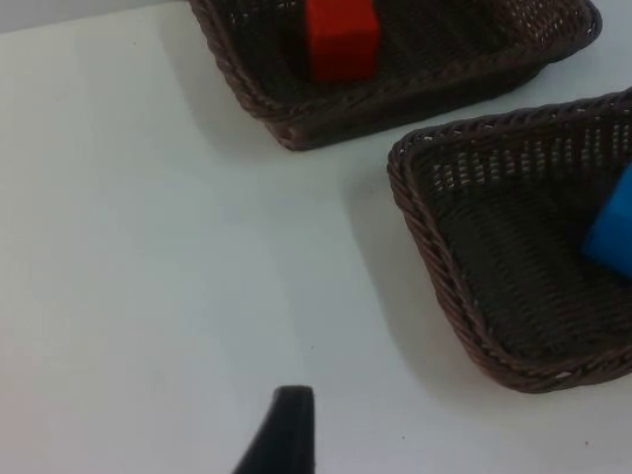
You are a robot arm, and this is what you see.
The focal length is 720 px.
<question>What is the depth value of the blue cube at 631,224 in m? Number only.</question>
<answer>0.458</answer>
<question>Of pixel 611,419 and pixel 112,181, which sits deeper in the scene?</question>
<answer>pixel 112,181</answer>
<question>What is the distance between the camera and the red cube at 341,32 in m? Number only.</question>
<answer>0.532</answer>
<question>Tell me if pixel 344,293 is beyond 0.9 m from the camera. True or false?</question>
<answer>false</answer>
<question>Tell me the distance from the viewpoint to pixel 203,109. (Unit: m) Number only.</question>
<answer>0.576</answer>
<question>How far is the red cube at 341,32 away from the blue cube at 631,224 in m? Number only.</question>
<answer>0.241</answer>
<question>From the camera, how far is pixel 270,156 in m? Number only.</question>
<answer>0.553</answer>
